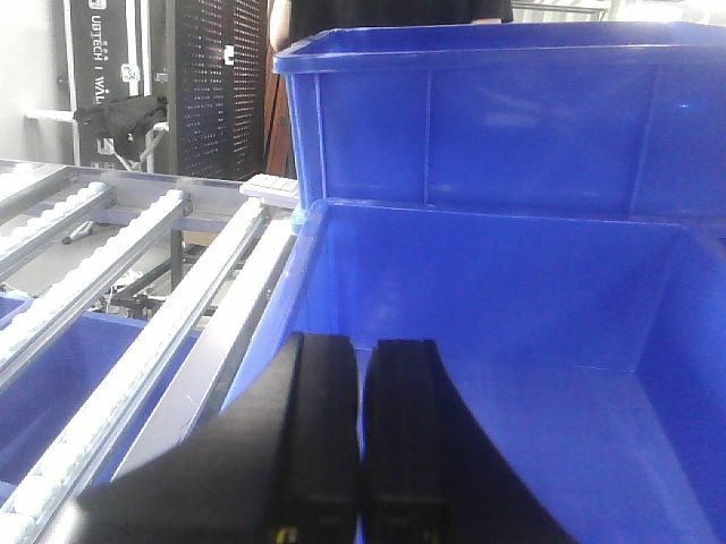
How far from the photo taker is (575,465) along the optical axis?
46.4 centimetres

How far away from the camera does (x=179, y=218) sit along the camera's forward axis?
0.995 metres

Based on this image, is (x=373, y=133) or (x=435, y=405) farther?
(x=373, y=133)

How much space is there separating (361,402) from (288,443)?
19 mm

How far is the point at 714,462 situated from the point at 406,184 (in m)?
0.325

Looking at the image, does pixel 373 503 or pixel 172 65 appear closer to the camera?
pixel 373 503

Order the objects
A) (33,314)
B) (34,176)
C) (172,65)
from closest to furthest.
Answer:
(33,314) < (34,176) < (172,65)

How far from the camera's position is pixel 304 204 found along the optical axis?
554mm

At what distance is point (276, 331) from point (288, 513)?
27.2cm

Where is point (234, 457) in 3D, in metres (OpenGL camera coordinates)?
(-0.015, -0.028, -0.075)

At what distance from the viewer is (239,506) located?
0.211ft

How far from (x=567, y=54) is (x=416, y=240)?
200 millimetres

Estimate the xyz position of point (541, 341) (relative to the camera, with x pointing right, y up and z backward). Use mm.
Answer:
(191, -94, -558)

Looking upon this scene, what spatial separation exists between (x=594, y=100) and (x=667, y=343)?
22.4 centimetres

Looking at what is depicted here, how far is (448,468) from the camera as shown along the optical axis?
3.12 inches

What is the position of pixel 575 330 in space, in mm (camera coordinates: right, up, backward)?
(220, -81, -547)

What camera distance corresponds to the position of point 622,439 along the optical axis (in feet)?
1.594

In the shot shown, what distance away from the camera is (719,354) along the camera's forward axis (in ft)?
1.370

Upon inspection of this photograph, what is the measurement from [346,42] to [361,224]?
0.285m

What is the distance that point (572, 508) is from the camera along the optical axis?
1.408ft

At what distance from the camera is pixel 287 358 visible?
0.108m

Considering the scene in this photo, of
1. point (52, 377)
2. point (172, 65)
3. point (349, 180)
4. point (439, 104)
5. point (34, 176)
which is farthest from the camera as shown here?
point (172, 65)

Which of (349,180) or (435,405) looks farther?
(349,180)
